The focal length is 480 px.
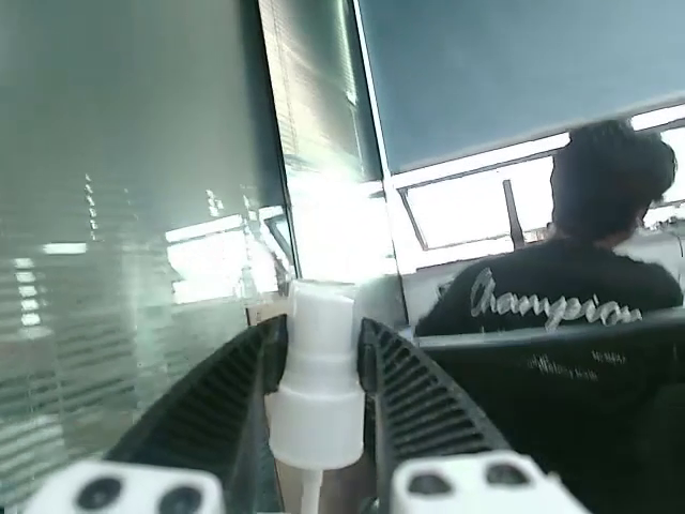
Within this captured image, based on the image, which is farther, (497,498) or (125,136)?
(125,136)

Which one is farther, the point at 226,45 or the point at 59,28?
the point at 226,45

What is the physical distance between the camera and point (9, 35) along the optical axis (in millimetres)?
761

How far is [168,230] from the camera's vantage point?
39.90 inches

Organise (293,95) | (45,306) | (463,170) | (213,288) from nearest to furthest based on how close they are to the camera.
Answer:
1. (45,306)
2. (213,288)
3. (293,95)
4. (463,170)

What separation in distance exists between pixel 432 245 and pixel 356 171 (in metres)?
0.574

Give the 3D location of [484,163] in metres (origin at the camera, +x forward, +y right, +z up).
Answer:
(2.148, 0.594, 0.419)

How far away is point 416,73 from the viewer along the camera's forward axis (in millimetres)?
2200

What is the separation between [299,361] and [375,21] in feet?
7.883

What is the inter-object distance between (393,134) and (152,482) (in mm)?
2273

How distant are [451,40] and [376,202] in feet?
2.647

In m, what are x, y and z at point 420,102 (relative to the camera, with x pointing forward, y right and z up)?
(2.203, 0.316, 0.708)

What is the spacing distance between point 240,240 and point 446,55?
1450mm

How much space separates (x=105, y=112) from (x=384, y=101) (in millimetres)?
1553

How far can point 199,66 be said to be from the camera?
1.166 meters

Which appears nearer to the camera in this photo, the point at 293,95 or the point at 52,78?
the point at 52,78

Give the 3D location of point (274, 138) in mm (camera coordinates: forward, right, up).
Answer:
(1418, -224, 349)

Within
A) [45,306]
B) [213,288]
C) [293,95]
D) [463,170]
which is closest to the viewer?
[45,306]

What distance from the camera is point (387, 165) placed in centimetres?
226.3

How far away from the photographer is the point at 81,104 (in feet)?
2.841

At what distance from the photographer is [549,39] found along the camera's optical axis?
79.12 inches

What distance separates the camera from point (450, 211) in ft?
7.344

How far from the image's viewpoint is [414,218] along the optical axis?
7.515 feet
